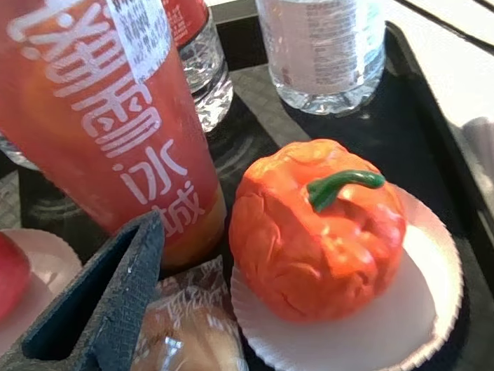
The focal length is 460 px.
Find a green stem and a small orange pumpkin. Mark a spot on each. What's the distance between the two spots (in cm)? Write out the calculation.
Green stem: pixel (325, 186), depth ≈ 16.9 cm
Small orange pumpkin: pixel (319, 224), depth ≈ 16.8 cm
Difference across the image ≈ 1.4 cm
Depth difference = 16.9 − 16.8 = 0.1 cm
Distance = √(difference across the image² + depth difference²) = √(1.4² + 0.1²) = 1.4 cm
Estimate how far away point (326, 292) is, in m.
0.172
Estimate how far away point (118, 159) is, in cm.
16.0
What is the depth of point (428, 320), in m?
0.192
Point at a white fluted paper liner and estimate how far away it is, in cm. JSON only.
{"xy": [368, 346], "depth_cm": 18.9}
